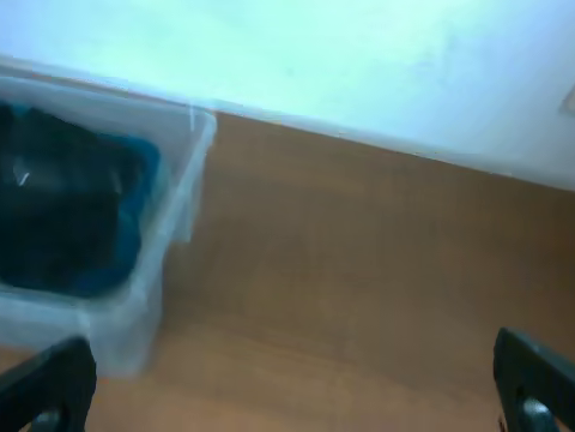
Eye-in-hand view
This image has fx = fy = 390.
the spot at (363, 31) depth estimate (m) = 0.567
the spot at (563, 413) z-depth (m) = 0.074
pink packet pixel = No pink packet visible
container in view = Yes
